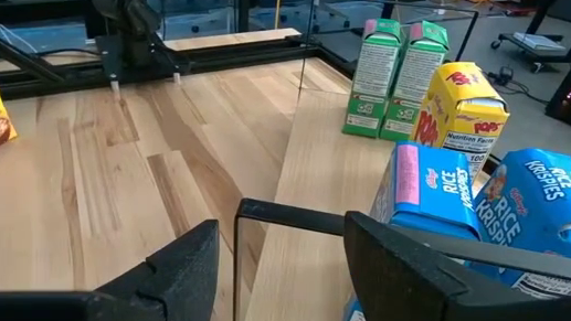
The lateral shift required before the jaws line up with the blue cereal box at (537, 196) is 0.141 m right.
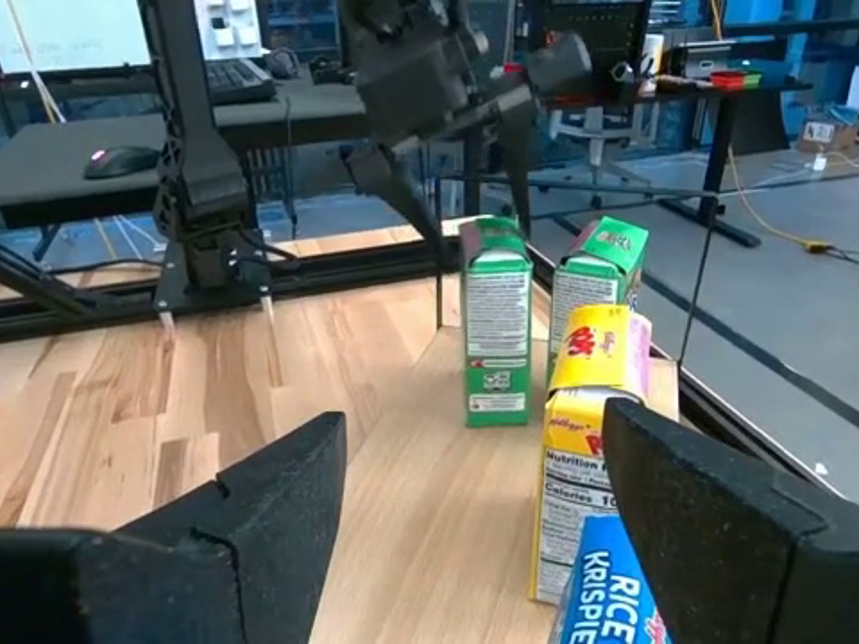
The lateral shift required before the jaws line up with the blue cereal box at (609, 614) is 0.034 m right.
